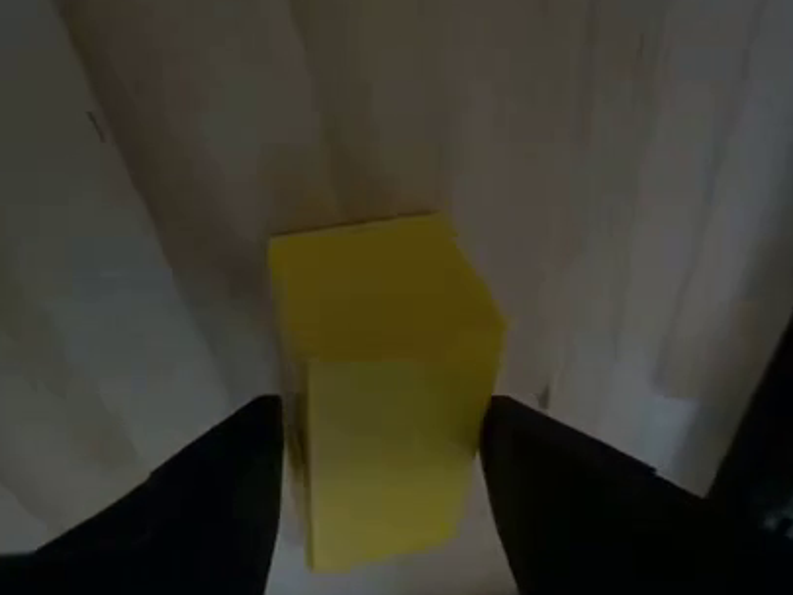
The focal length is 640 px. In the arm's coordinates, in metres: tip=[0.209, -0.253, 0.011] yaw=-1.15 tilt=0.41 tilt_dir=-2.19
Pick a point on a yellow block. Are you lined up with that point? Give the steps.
Yellow block: pixel (390, 320)
Going straight down, the gripper lands at: (386, 418)
Error right in the image ~ -0.004 m
Error up in the image ~ 0.028 m
Image right, in the arm's axes = (cos(yaw), sin(yaw)) = (cos(-1.15), sin(-1.15)) = (0.408, -0.913)
Image up, in the arm's axes = (-sin(yaw), cos(yaw)) = (0.913, 0.408)
Move = error right * image right + error up * image up = -0.004 * (0.408, -0.913) + 0.028 * (0.913, 0.408) = (0.024, 0.015) m
Goal = tip + move = (0.209, -0.253) + (0.024, 0.015) = (0.233, -0.238) m
Distance to move = sqrt(0.024**2 + 0.015**2) = 0.028 m
Lined up (within 0.02 m)? 0.028 >= 0.02, so no
